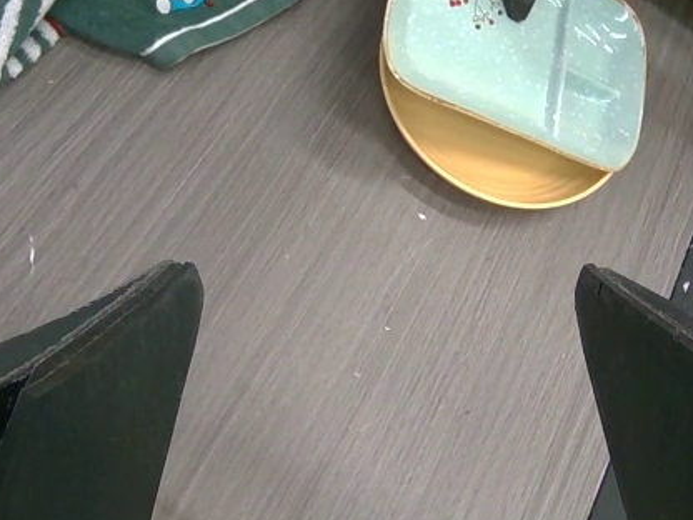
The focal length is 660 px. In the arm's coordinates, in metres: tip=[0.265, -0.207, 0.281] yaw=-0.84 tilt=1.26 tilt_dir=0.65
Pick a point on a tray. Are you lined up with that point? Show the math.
Tray: at (533, 69)
Where the gripper would land if lowered straight down: (284, 384)
Offset right in the picture ≈ 0.152 m
Offset up in the picture ≈ 0.204 m
Picture right, in the arm's axes = (cos(yaw), sin(yaw)) = (cos(-0.84), sin(-0.84)) = (0.667, -0.745)
Picture up, in the arm's axes = (-sin(yaw), cos(yaw)) = (0.745, 0.667)
Move = offset right · picture right + offset up · picture up = 0.152 · (0.667, -0.745) + 0.204 · (0.745, 0.667) = (0.253, 0.023) m
New position = tip + move = (0.265, -0.207) + (0.253, 0.023) = (0.518, -0.184) m
Distance to move = √(0.253² + 0.023²) = 0.254 m
Lined up (within 0.02 m)? 0.254 ≥ 0.02, so no
